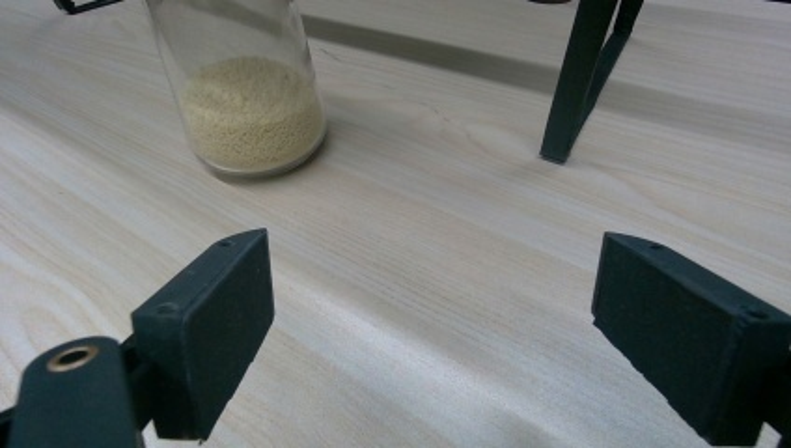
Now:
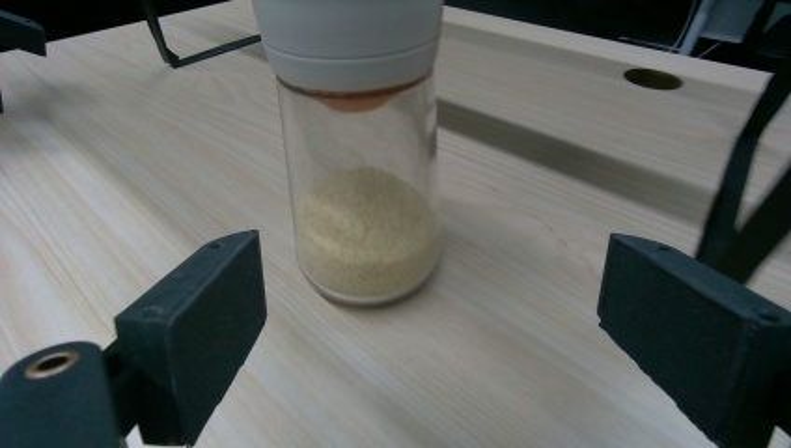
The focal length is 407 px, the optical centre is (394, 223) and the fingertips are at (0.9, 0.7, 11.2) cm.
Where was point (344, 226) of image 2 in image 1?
[223, 99]
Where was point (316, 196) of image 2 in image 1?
[198, 79]
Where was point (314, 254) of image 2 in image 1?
[196, 124]
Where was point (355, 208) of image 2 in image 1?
[235, 84]
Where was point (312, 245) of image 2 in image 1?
[193, 116]
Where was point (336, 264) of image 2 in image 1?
[216, 129]
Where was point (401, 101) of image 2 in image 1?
out of view
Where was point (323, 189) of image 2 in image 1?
[205, 73]
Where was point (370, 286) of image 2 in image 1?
[253, 151]
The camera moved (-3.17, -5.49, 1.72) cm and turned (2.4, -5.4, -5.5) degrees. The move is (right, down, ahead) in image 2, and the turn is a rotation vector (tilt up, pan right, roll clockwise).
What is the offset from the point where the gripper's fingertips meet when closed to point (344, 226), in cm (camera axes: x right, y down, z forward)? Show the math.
Same point in image 1: (223, 99)
Lens distortion: small
Without the rotation = (223, 99) rotated by (-2.4, 5.4, 5.5) degrees = (279, 108)
Parallax in y = 108 - 226 = -118 px
Pixels from centre = 108 - 223 = -115 px
Depth = (focal length * move down - pixels from centre * move ahead) / parallax = (407 * (-5.49) - (-115) * 1.72) / (-118) = (-2234.43 - (-197.8)) / (-118) = -2036.63 / (-118) = 17.3 cm
Right of the camera = (x - centre x) * depth / focal length = (344 - 394) * 17.3 / 407 = -2.1 cm
Down from the camera = (y - centre y) * depth / focal length = (226 - 223) * 17.3 / 407 = 0.1 cm
From the fingertips = (right, down, depth) - fingertips = (-2.1, 0.1, 17.3) - (0.9, 0.7, 11.2) = (-3.0, -0.6, 6.1) cm
Between the fingers? no
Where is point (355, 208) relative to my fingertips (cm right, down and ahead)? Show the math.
Same point in image 1: (235, 84)
Lens distortion: small
Without the rotation = (235, 84) rotated by (-2.4, 5.4, 5.5) degrees = (292, 94)
Parallax in y = 94 - 208 = -114 px
Pixels from centre = 94 - 223 = -129 px
Depth = (focal length * move down - pixels from centre * move ahead) / parallax = (407 * (-5.49) - (-129) * 1.72) / (-114) = (-2234.43 - (-221.88)) / (-114) = -2012.55 / (-114) = 17.7 cm
Right of the camera = (x - centre x) * depth / focal length = (355 - 394) * 17.7 / 407 = -1.7 cm
Down from the camera = (y - centre y) * depth / focal length = (208 - 223) * 17.7 / 407 = -0.7 cm
From the fingertips = (right, down, depth) - fingertips = (-1.7, -0.7, 17.7) - (0.9, 0.7, 11.2) = (-2.6, -1.4, 6.5) cm
Between the fingers? no
